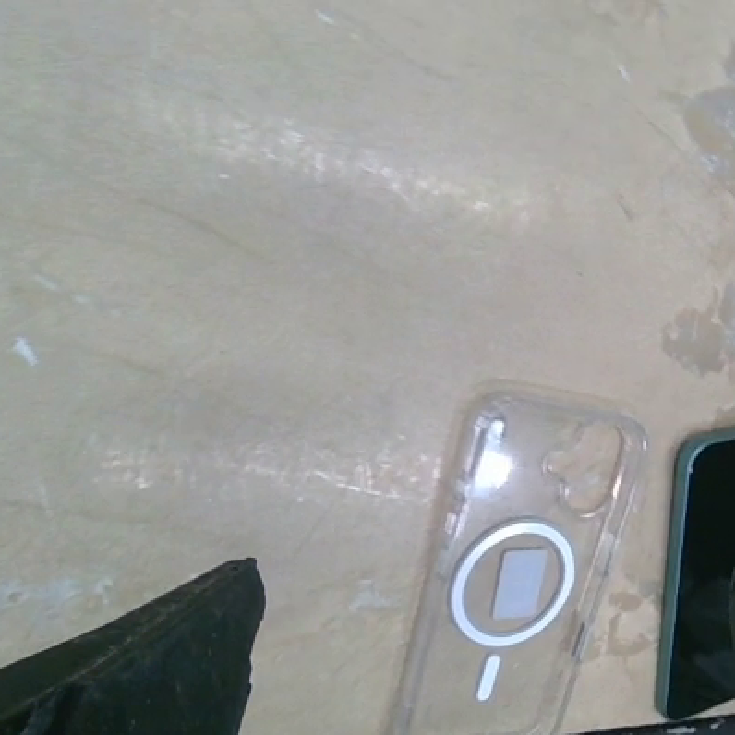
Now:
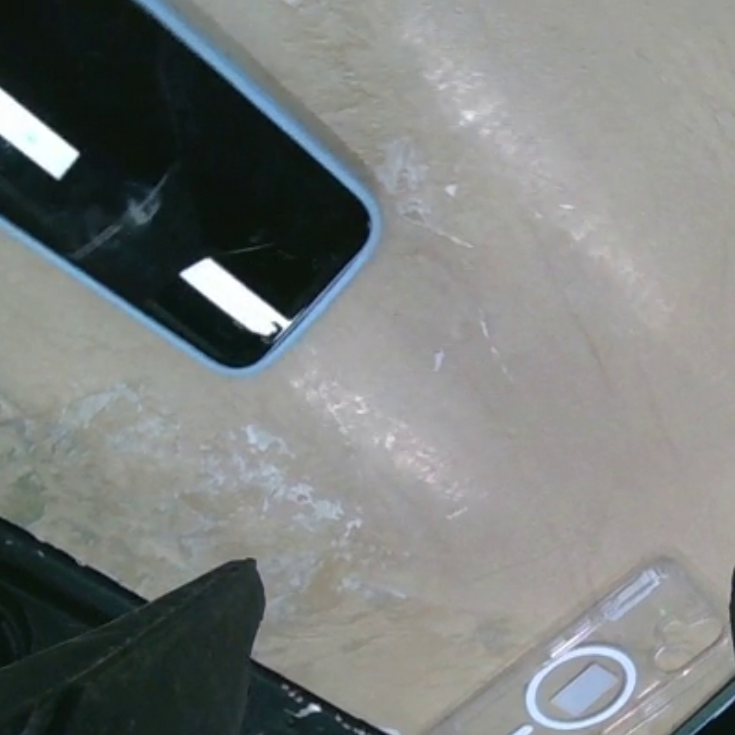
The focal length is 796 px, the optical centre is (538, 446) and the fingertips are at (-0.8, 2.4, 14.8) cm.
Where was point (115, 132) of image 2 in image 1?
out of view
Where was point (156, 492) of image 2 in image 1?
out of view
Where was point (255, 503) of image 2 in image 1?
out of view
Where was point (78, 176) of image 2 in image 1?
out of view
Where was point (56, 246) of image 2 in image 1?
out of view
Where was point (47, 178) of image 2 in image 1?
out of view
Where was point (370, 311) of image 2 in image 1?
out of view
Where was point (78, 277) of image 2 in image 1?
out of view
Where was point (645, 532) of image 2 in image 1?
[442, 384]
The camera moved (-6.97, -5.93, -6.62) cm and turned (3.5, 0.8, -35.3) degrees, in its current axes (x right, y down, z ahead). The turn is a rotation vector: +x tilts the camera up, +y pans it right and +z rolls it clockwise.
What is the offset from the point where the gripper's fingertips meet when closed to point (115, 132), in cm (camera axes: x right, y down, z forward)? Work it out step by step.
Same point in image 1: out of view, so can't triangulate
Depth ≈ 21.2 cm
Right of the camera ≈ -11.4 cm
Down from the camera ≈ -8.5 cm
From the fingertips = (right, down, depth) - fingertips = (-11.4, -8.5, 21.2) - (-0.8, 2.4, 14.8) = (-10.6, -10.9, 6.4) cm
If I closed now, would that point be between the fingertips? no
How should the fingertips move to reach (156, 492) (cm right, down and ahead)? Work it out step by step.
Same point in image 1: out of view, so can't triangulate
Depth ≈ 27.6 cm
Right of the camera ≈ -13.4 cm
Down from the camera ≈ 1.6 cm
From the fingertips = (right, down, depth) - fingertips = (-13.4, 1.6, 27.6) - (-0.8, 2.4, 14.8) = (-12.6, -0.8, 12.8) cm
If I closed now, would that point be between the fingertips? no
